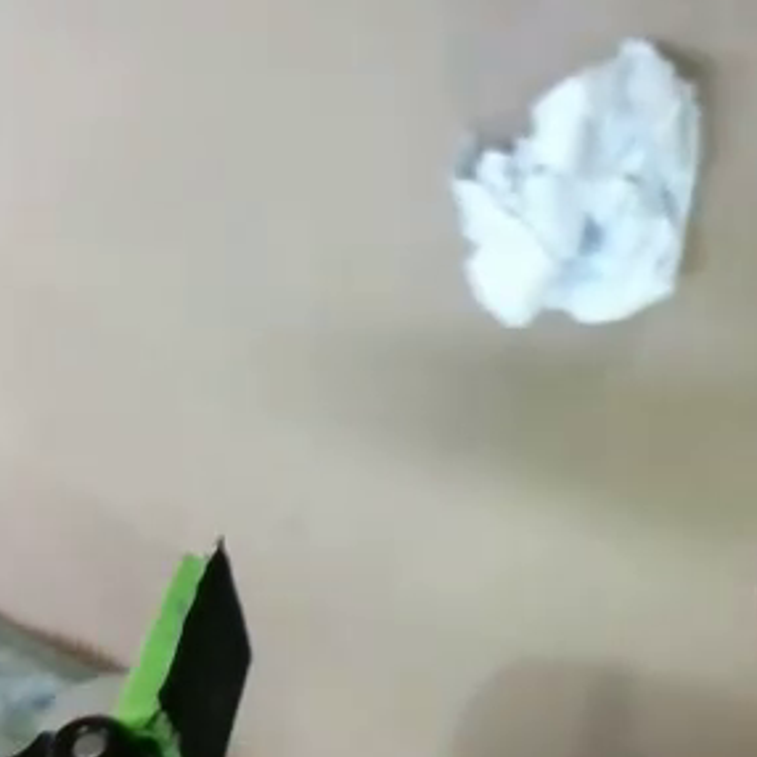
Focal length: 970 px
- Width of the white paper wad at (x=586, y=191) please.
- 5.4 cm
